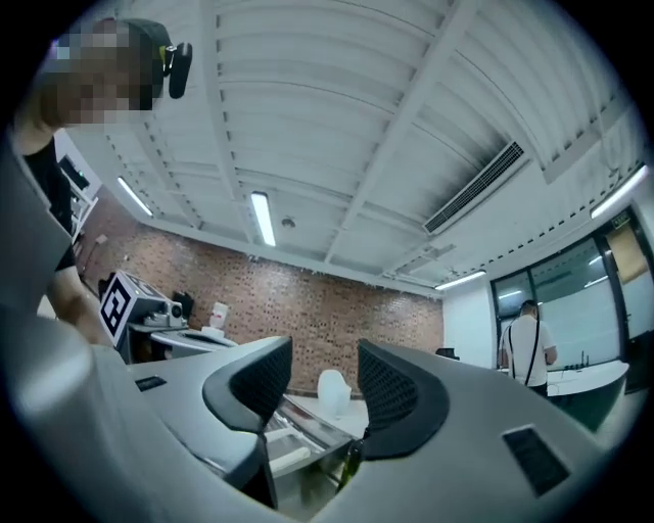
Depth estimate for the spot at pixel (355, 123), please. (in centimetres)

140.1 centimetres

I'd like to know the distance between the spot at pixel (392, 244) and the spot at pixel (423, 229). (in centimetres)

80.6 centimetres

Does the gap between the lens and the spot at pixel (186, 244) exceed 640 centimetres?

no

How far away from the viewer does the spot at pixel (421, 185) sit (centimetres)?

192.2 centimetres

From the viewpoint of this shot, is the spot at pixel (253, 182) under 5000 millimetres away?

yes

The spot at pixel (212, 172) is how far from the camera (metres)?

2.245 metres

